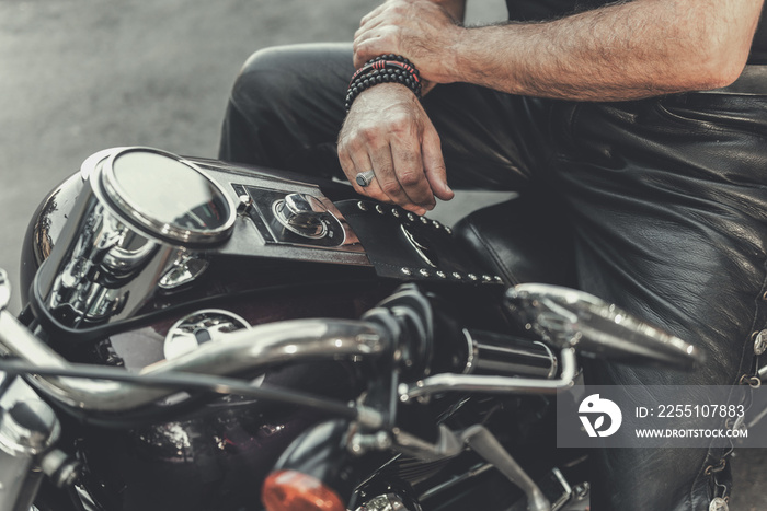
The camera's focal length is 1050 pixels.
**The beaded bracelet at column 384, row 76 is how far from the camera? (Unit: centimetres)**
Approx. 105.3 cm.

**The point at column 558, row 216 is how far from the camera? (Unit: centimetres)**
Approx. 105.7 cm.

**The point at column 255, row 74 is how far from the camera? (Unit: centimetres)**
Approx. 116.6 cm.

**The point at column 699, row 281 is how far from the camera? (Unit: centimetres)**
Approx. 93.7 cm.

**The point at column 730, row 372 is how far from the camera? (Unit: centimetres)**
Approx. 93.4 cm.

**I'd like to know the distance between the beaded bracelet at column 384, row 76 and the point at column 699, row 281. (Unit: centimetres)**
Approx. 36.5 cm.

